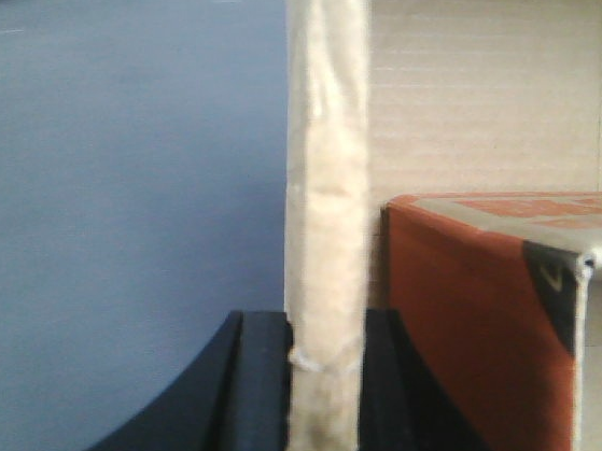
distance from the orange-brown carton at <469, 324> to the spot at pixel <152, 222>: 46.0 centimeters
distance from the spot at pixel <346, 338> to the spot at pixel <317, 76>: 4.3 centimeters
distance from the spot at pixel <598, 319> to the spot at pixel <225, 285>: 34.7 centimeters
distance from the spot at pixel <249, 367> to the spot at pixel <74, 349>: 41.3 centimeters
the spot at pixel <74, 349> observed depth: 45.5 centimeters
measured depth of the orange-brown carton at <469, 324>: 11.0 centimeters
